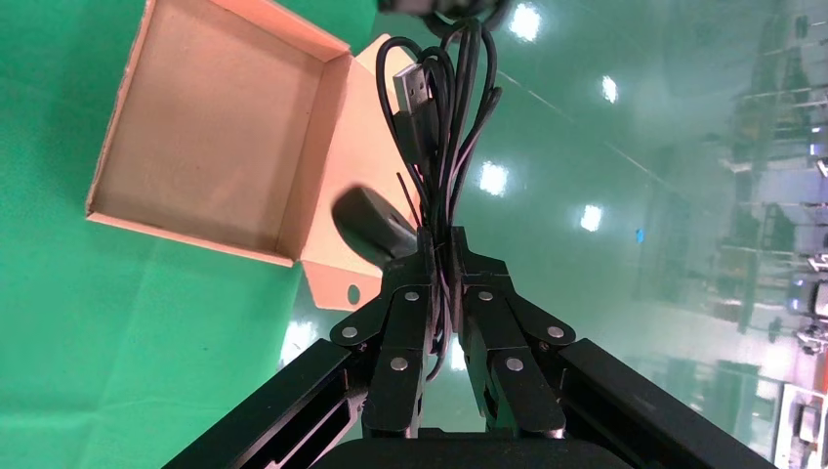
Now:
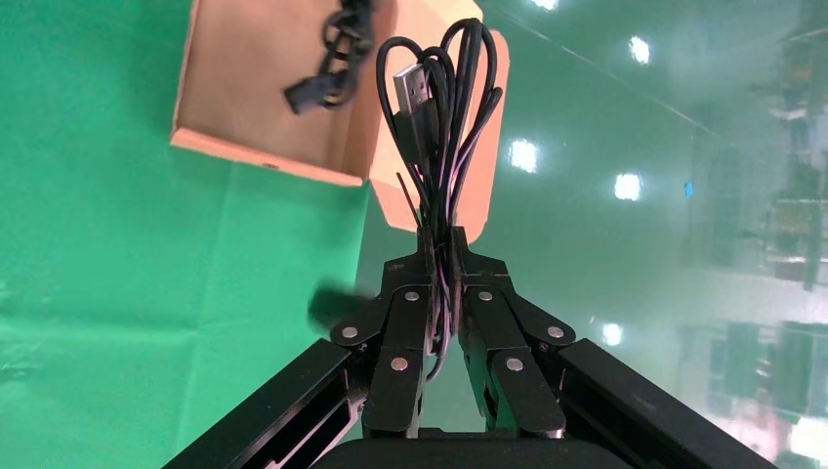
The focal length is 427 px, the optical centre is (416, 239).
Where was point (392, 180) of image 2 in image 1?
[324, 259]
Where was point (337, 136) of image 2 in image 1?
[275, 207]
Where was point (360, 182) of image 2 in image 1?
[291, 263]
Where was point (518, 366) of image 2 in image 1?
on the gripper
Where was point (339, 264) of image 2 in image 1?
[264, 340]
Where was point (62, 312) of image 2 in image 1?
out of view
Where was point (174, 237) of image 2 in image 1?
[83, 313]
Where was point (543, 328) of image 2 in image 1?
on the gripper
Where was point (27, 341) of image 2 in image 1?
out of view
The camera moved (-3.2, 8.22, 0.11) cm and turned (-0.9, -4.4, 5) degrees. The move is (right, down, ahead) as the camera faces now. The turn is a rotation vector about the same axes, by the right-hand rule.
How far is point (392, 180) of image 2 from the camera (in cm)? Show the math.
In image 1: (324, 259)
Lens distortion: small
With the camera's turn undone = (324, 259) rotated by (0.9, 4.4, -5) degrees = (360, 258)
Disparity in y = 258 - 180 = 78 px
Pixels from centre = 258 - 239 = 19 px
Depth = (focal length * move down - pixels from centre * move ahead) / disparity = (427 * 8.22 - 19 * 0.11) / 78 = (3509.94 - 2.09) / 78 = 3507.85 / 78 = 45.0 cm
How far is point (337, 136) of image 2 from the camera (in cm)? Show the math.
In image 1: (275, 207)
Lens distortion: small
With the camera's turn undone = (275, 207) rotated by (0.9, 4.4, -5) degrees = (308, 212)
Disparity in y = 212 - 136 = 76 px
Pixels from centre = 212 - 239 = -27 px
Depth = (focal length * move down - pixels from centre * move ahead) / disparity = (427 * 8.22 - (-27) * 0.11) / 76 = (3509.94 - (-2.97)) / 76 = 3512.91 / 76 = 46.2 cm
